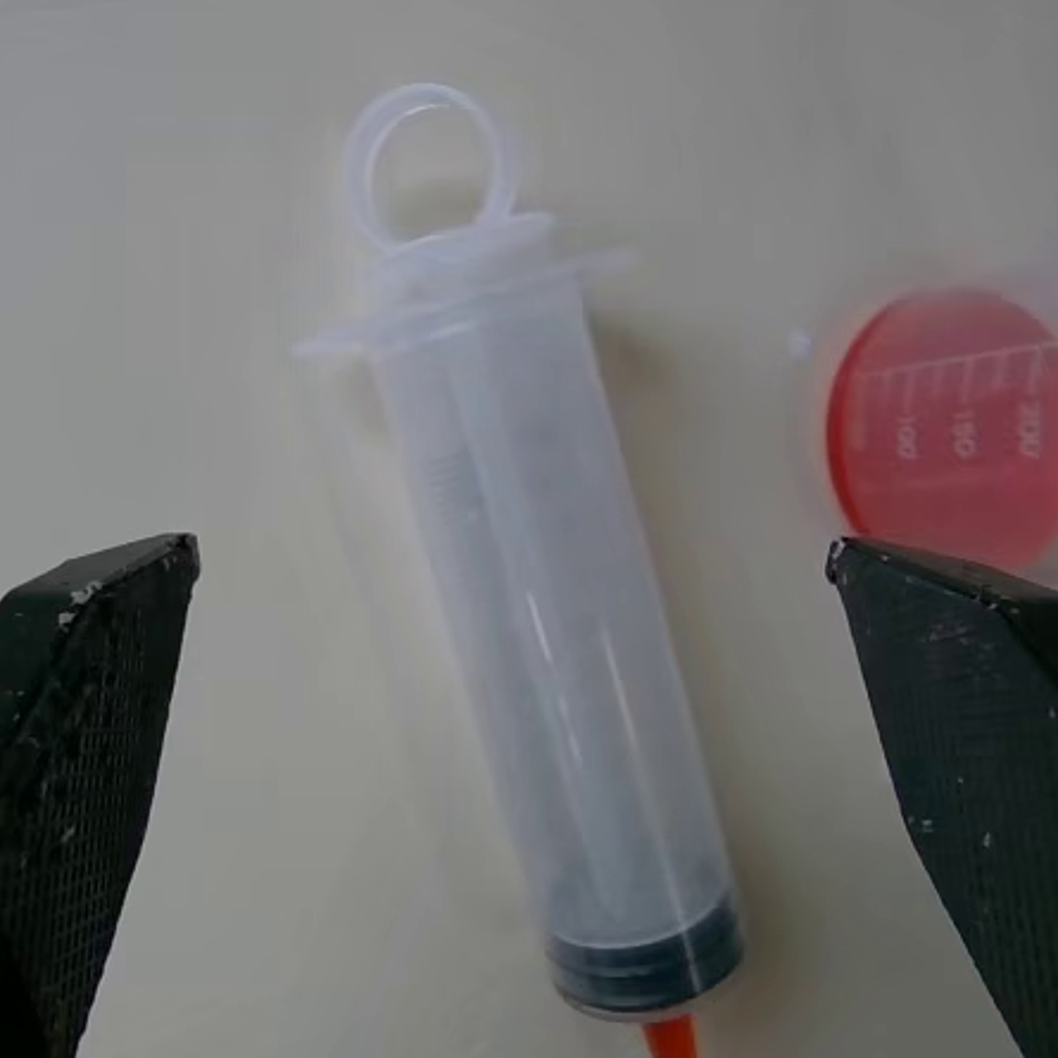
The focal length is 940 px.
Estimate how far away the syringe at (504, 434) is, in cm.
16.8
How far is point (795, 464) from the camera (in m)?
0.189
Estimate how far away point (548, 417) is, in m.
0.174
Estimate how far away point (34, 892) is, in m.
0.063
